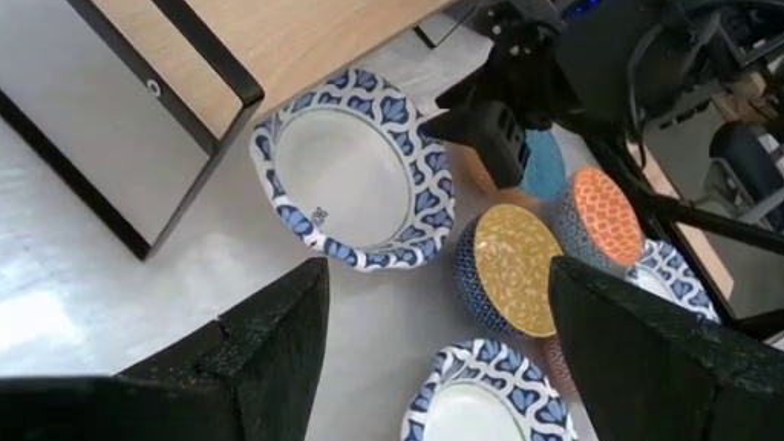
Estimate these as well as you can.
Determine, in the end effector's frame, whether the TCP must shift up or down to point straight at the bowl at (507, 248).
Down.

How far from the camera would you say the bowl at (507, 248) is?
43.8 centimetres.

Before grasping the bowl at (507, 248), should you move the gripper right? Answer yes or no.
Yes.

